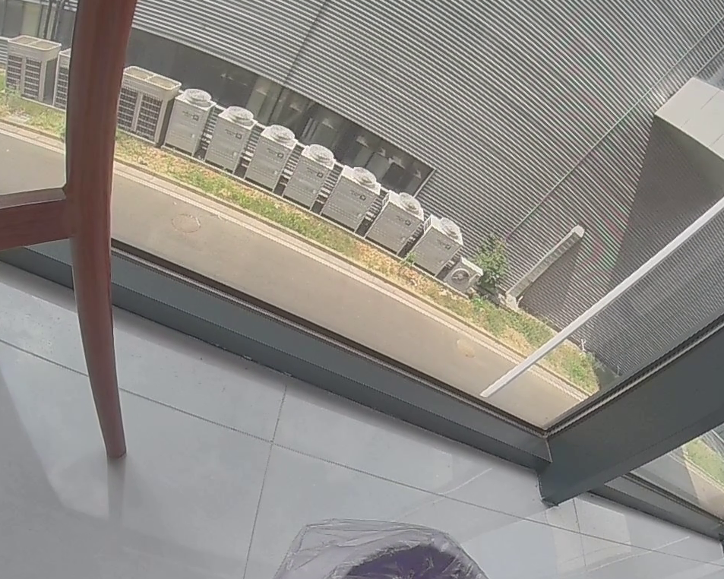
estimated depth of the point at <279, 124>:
20.2 inches.
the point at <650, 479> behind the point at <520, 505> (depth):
11.2 inches.
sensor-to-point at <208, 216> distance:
23.8 inches.
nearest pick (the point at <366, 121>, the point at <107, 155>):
The point at <107, 155>.
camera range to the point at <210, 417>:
21.8 inches.
